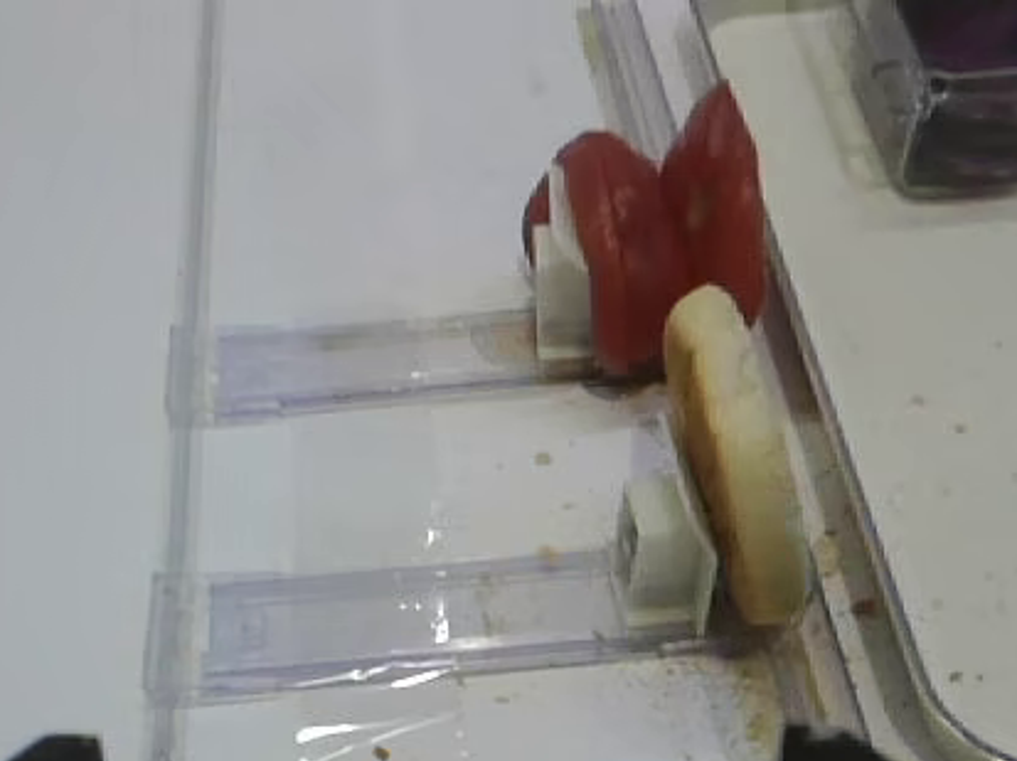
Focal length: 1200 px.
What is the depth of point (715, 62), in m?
0.48
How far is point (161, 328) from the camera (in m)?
0.42
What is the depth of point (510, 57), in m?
0.50
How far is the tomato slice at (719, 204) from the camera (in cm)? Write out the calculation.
Real size ≈ 2.9 cm
Opposite edges: (669, 210), (762, 200)
Apparent size = √((762 − 669)² + (210 − 200)²) = 94 px
Depth = focal length × real size ÷ apparent size = 1200 × 2.9 ÷ 94 = 37.0 cm
